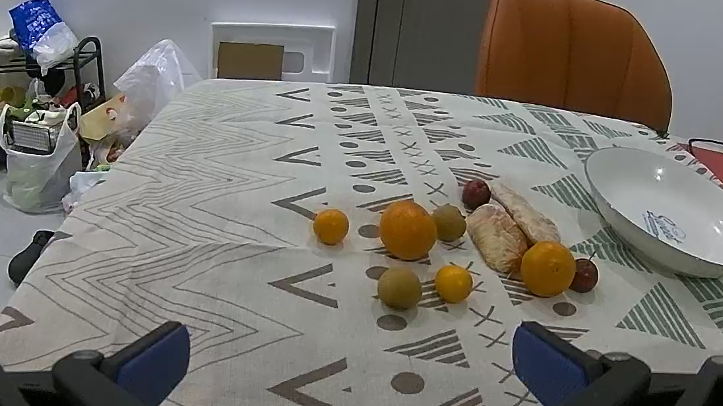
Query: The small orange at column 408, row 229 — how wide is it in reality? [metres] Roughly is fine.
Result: ~0.04 metres
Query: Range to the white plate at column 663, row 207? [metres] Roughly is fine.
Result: ~0.45 metres
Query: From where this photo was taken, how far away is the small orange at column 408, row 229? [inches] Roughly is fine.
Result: ~13 inches
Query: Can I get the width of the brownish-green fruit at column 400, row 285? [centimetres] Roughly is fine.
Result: ~3 centimetres
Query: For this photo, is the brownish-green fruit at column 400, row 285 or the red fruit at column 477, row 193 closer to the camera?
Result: The brownish-green fruit
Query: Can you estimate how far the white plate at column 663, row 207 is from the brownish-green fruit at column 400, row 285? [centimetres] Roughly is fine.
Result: ~34 centimetres
